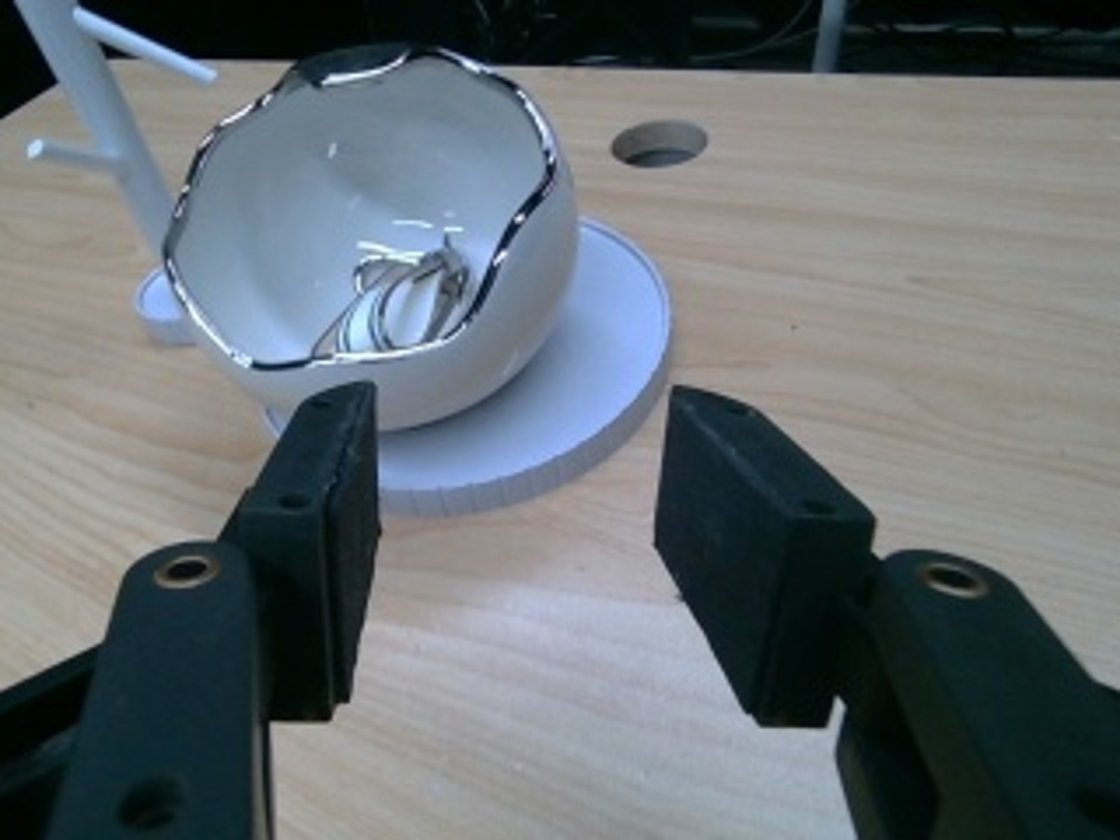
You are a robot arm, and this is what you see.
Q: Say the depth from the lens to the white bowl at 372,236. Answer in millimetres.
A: Its depth is about 310 mm.
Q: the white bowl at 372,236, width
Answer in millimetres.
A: Somewhere near 124 mm.
